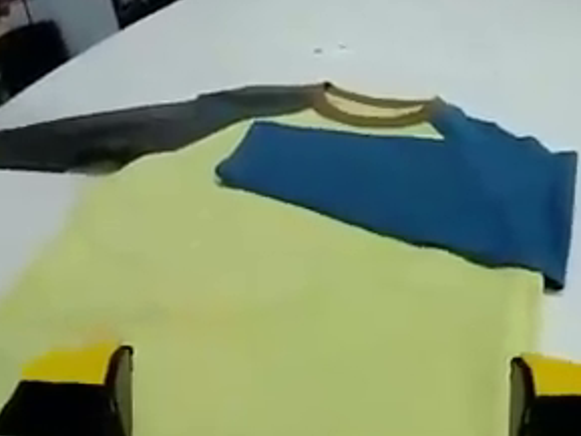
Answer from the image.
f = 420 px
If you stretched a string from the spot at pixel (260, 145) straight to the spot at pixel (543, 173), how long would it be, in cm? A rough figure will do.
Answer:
24 cm.
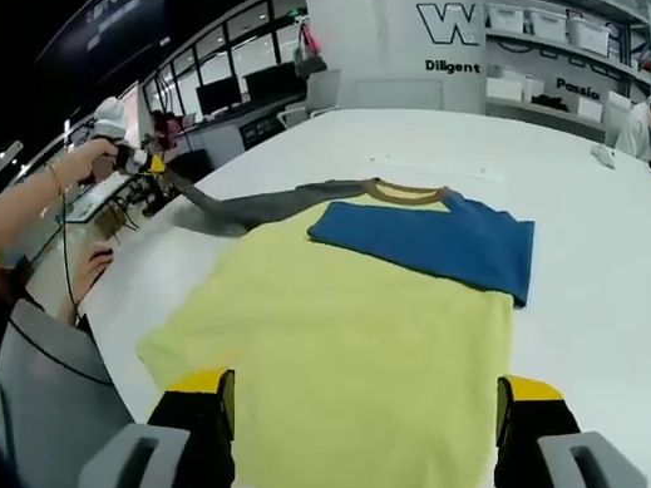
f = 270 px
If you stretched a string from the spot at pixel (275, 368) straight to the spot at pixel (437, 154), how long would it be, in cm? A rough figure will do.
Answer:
50 cm.
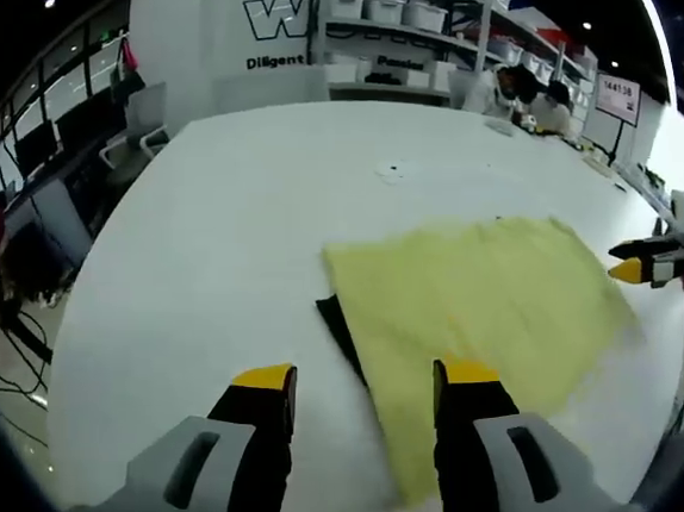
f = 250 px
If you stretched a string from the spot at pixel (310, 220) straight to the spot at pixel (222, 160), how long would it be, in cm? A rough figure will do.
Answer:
26 cm.
